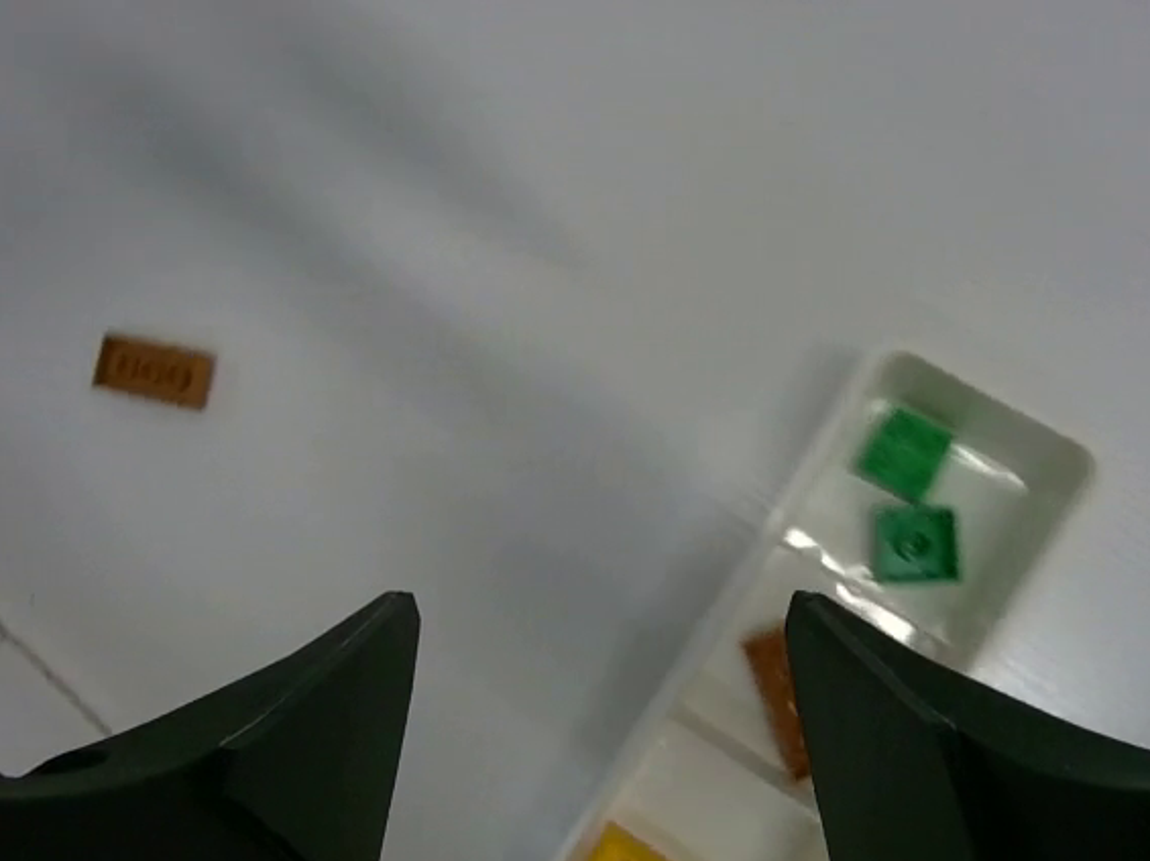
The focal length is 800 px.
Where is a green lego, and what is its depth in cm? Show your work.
Pixel: (900, 458)
Endpoints: (886, 487), (923, 418)
Apparent span = √((923 − 886)² + (487 − 418)²) = 78 px
Actual span ≈ 3.3 cm
Depth = focal length × actual span ÷ apparent span = 800 × 3.3 ÷ 78 = 33.8 cm
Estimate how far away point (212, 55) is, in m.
0.439
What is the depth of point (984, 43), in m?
0.362
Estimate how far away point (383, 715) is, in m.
0.126
